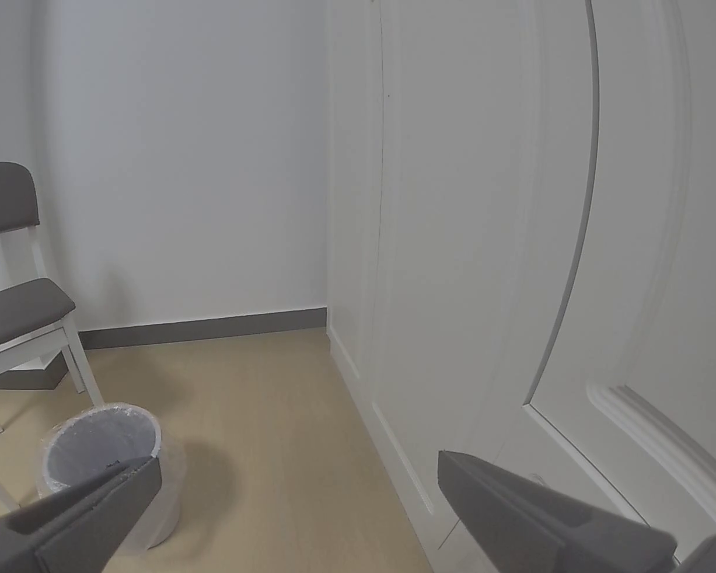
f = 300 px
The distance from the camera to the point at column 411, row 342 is 51.7 centimeters.
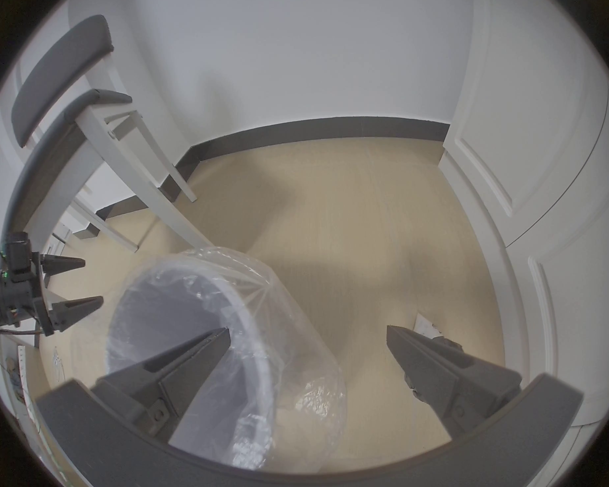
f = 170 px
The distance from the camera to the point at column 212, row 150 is 70.4 centimeters.
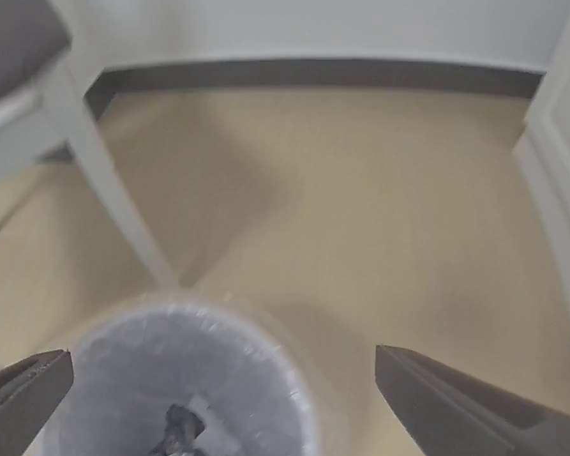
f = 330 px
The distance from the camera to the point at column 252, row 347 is 26.7 centimeters.
